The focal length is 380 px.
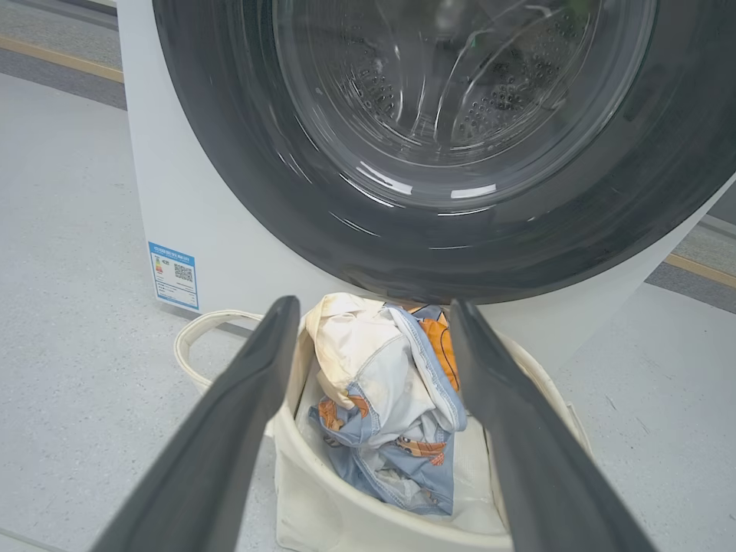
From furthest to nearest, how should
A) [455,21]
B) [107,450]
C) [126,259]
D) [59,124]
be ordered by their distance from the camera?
1. [59,124]
2. [126,259]
3. [107,450]
4. [455,21]

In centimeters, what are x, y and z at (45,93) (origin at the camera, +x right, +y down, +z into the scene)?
(-101.1, -57.4, 117.3)

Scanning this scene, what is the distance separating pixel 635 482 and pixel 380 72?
733 mm

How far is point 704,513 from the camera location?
0.587 metres

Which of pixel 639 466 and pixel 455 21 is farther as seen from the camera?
pixel 639 466

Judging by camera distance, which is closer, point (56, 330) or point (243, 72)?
point (243, 72)

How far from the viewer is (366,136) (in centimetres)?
40.1

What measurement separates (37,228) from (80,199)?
0.120 metres

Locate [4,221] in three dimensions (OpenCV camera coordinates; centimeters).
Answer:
(-69.5, -10.5, 72.6)

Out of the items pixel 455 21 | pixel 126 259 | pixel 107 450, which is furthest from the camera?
pixel 126 259

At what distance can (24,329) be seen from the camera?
57.2cm

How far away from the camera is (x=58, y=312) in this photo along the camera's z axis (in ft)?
1.990

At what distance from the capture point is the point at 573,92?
317 millimetres

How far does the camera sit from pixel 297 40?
0.352 m

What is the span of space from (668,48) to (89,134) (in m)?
1.277

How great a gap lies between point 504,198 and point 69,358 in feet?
2.058

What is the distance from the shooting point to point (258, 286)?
0.553 m

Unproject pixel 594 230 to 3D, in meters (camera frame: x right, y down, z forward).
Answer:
(0.218, -0.043, 0.350)

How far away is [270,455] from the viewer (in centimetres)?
49.8

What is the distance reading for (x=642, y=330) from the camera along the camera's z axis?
90.9 centimetres

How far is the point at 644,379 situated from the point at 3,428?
1092 mm

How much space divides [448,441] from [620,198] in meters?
0.309
